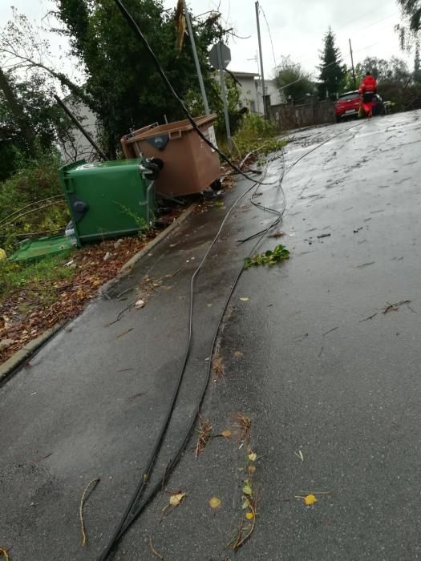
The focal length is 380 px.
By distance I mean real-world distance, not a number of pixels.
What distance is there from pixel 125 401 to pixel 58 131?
1717 cm

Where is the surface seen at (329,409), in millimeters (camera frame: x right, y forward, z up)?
(695, 2223, -759)

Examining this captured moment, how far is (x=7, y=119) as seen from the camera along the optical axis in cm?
1569

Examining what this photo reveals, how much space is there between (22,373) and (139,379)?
1.35m

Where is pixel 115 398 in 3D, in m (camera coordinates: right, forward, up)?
(-0.70, 2.82, -0.88)

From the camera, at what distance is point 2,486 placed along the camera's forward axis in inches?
91.2

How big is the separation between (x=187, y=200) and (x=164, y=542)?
7174 mm

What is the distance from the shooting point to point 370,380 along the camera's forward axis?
2.35 meters

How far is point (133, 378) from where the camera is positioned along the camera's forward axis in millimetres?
3006

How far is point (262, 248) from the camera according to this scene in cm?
492

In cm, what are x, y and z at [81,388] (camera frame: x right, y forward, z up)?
(-105, 307, -87)

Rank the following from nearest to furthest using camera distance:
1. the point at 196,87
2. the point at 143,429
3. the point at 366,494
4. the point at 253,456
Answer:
the point at 366,494, the point at 253,456, the point at 143,429, the point at 196,87

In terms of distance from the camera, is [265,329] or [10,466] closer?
[10,466]

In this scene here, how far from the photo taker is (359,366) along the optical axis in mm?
2484

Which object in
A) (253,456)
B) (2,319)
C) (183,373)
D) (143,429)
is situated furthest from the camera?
(2,319)

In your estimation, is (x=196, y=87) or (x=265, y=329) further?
(x=196, y=87)

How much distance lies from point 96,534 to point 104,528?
1.7 inches

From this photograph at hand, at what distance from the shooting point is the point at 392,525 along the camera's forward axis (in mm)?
1588

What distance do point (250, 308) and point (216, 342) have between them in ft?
1.83

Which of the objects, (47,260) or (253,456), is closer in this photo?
(253,456)

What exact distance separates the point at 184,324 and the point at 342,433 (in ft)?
6.18

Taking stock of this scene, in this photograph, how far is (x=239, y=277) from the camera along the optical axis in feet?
14.0

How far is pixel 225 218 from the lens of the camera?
6.62 metres
